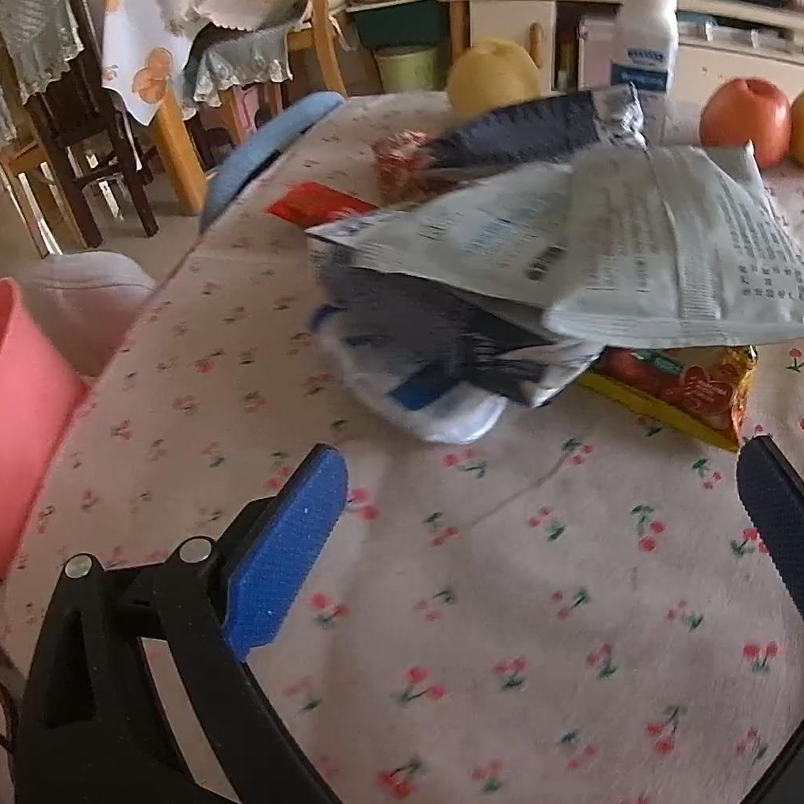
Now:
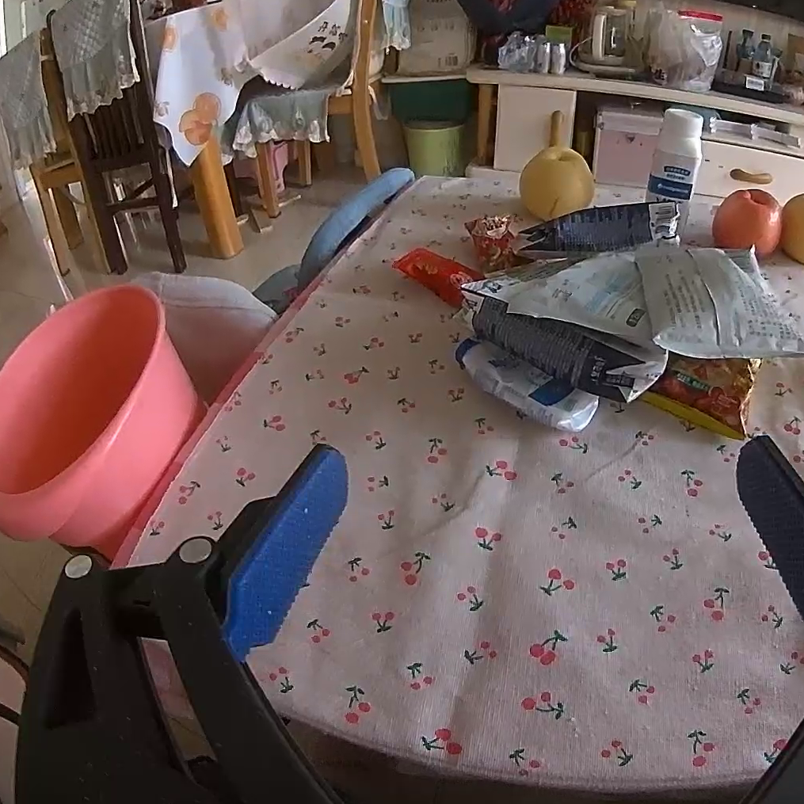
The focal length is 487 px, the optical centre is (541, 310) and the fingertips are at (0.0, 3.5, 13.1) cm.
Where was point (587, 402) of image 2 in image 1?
[479, 399]
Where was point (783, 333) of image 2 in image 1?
[803, 291]
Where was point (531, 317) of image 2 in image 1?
[379, 272]
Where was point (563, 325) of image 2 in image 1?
[423, 284]
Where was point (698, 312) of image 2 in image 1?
[644, 254]
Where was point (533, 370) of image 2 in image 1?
[401, 351]
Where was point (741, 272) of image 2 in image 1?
[731, 181]
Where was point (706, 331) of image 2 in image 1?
[657, 292]
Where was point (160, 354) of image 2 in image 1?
[13, 351]
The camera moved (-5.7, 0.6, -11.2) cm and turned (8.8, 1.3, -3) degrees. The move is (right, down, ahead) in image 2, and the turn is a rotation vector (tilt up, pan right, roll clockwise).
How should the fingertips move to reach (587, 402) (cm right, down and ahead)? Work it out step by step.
Same point in image 1: (479, 399)
Lens distortion: small
With the camera's turn undone = (479, 399) rotated by (-8.8, -1.3, 3) degrees = (458, 476)
Shift in x = 458 - 587 = -129 px
Pixels from centre = 458 - 541 = -83 px
Depth = (focal length · move right - pixels from centre · move ahead) / shift = (487 · (-5.7) - (-83) · (-11.2)) / (-129) = (-2775.9 - 929.6) / (-129) = -3705.5 / (-129) = 28.7 cm
Right of the camera = (x - centre x) · depth / focal length = (587 - 541) · 28.7 / 487 = 2.7 cm
Down from the camera = (y - centre y) · depth / focal length = (402 - 310) · 28.7 / 487 = 5.4 cm
Offset = (right, down, depth) - fingertips = (2.7, 5.4, 28.7) - (0.0, 3.5, 13.1) = (2.7, 1.9, 15.6) cm
If I closed now, would that point be between the fingertips? no
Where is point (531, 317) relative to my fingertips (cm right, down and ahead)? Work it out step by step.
Same point in image 1: (379, 272)
Lens distortion: small
With the camera's turn undone = (379, 272) rotated by (-8.8, -1.3, 3) degrees = (367, 338)
Shift in x = 367 - 531 = -164 px
Pixels from centre = 367 - 541 = -174 px
Depth = (focal length · move right - pixels from centre · move ahead) / shift = (487 · (-5.7) - (-174) · (-11.2)) / (-164) = (-2775.9 - 1948.8) / (-164) = -4724.7 / (-164) = 28.8 cm
Right of the camera = (x - centre x) · depth / focal length = (531 - 541) · 28.8 / 487 = -0.6 cm
Down from the camera = (y - centre y) · depth / focal length = (317 - 310) · 28.8 / 487 = 0.4 cm
Offset = (right, down, depth) - fingertips = (-0.6, 0.4, 28.8) - (0.0, 3.5, 13.1) = (-0.6, -3.1, 15.7) cm
If I closed now, would that point be between the fingertips? no
